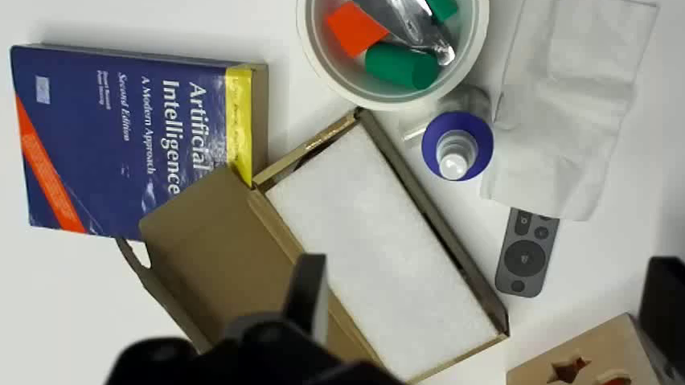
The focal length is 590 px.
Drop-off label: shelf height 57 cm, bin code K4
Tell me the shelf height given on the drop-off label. The shelf height on the label is 57 cm.
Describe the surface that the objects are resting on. A plain white surface
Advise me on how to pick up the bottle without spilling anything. Grip it gently around its sides and keep it upright while lifting.
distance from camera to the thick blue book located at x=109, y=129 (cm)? 58.0
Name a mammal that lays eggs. The echidna
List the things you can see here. There is a blue book, an open cardboard box with a white slab inside, a white bowl holding colourful blocks and a shiny metallic item, a bottle with a blue top, a white cloth or tissue, a remote control and a wooden piece with cut-out shapes.
